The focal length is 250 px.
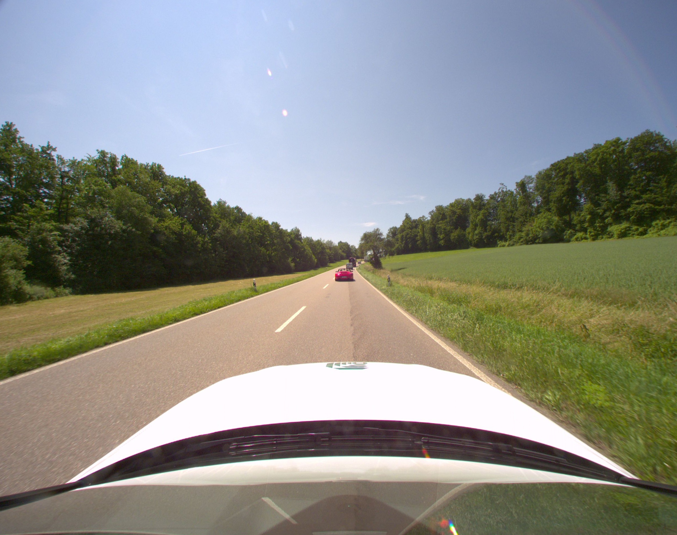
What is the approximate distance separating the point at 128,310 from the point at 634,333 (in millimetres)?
21345

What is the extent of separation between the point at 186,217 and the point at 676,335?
237 ft

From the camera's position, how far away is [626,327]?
4.91 metres

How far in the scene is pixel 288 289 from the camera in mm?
18395

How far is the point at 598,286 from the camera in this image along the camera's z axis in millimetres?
11520

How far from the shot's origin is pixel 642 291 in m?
9.69

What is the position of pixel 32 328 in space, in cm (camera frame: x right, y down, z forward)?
(-1314, 261, 1073)

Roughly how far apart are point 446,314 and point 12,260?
3638 cm

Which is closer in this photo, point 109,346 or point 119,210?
point 109,346

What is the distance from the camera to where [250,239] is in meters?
75.1

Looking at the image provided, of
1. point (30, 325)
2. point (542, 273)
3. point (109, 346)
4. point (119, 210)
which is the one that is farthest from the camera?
point (119, 210)

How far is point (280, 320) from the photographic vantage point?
724 cm

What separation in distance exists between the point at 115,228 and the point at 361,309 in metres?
46.7

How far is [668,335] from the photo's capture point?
4.55m

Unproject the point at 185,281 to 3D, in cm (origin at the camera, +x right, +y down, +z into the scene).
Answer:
(-3382, 331, 5426)

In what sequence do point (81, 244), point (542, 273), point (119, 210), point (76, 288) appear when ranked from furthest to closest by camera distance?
point (119, 210)
point (81, 244)
point (76, 288)
point (542, 273)

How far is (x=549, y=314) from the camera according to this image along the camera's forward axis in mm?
6977

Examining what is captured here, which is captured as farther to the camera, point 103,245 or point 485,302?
point 103,245

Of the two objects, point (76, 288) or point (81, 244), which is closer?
point (76, 288)

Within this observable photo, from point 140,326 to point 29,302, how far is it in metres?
30.4

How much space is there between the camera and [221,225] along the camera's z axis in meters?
64.4

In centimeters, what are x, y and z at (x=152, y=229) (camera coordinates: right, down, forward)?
(-3599, -679, 4777)

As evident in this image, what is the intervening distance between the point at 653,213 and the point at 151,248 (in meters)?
129
